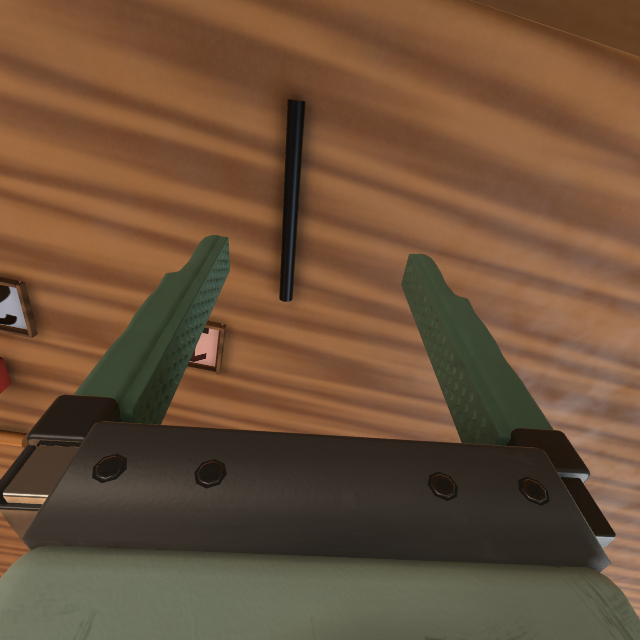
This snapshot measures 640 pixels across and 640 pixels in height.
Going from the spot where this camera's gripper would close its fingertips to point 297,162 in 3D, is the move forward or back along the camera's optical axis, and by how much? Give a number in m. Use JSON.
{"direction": "forward", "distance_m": 0.084}

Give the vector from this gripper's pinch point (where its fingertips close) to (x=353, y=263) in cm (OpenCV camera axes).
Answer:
(2.9, -2.1, 13.7)

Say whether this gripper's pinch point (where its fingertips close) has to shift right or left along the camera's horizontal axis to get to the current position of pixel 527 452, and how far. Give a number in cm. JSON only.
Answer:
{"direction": "right", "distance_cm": 3.8}

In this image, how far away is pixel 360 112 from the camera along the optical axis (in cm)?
24.2

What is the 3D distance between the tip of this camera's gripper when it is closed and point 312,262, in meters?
0.140

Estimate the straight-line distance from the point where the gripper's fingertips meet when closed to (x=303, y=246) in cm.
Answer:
13.5

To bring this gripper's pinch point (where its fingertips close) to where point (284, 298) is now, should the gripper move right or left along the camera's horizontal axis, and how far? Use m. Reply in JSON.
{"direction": "left", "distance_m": 0.030}

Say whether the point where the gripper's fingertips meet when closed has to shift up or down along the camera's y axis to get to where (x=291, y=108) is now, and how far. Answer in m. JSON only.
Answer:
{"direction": "up", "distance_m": 0.109}

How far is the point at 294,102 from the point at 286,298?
14.6 cm

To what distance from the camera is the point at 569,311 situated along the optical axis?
323mm

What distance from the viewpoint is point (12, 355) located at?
372mm

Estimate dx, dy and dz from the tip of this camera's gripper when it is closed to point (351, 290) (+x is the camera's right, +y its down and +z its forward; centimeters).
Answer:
(2.9, 0.1, 15.2)

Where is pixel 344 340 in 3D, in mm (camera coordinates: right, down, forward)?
(24, 20, 349)

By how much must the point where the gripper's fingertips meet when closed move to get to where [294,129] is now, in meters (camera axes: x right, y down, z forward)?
(-0.016, -0.099, 0.072)

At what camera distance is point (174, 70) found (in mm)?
231

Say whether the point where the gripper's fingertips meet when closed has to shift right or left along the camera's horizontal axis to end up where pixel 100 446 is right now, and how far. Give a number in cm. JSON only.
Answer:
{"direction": "left", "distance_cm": 3.4}

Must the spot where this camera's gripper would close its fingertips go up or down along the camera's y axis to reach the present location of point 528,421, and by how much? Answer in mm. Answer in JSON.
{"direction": "down", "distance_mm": 51}

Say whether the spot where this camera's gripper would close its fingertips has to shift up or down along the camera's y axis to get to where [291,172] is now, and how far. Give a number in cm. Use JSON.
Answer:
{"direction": "up", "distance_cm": 7.7}
